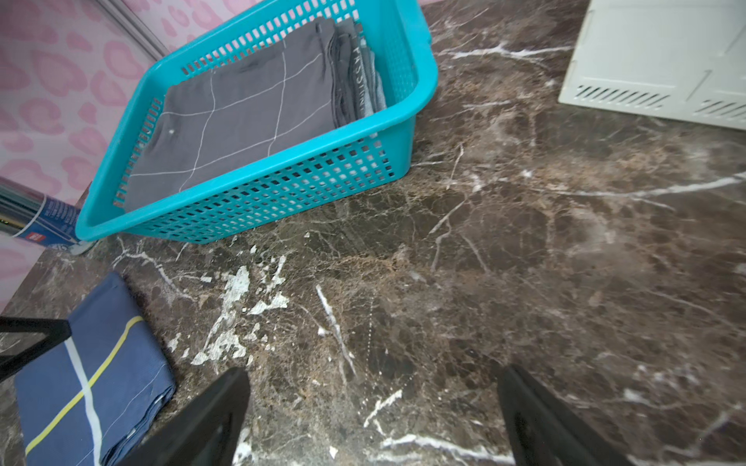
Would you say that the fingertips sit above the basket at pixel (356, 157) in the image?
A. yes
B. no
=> B. no
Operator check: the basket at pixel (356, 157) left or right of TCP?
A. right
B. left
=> B. left
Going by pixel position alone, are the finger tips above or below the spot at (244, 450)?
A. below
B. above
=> B. above
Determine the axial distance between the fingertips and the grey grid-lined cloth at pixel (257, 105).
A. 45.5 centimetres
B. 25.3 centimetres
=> B. 25.3 centimetres
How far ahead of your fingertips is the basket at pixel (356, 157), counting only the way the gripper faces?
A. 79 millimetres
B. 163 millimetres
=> B. 163 millimetres
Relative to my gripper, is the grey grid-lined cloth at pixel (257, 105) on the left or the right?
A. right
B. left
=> B. left
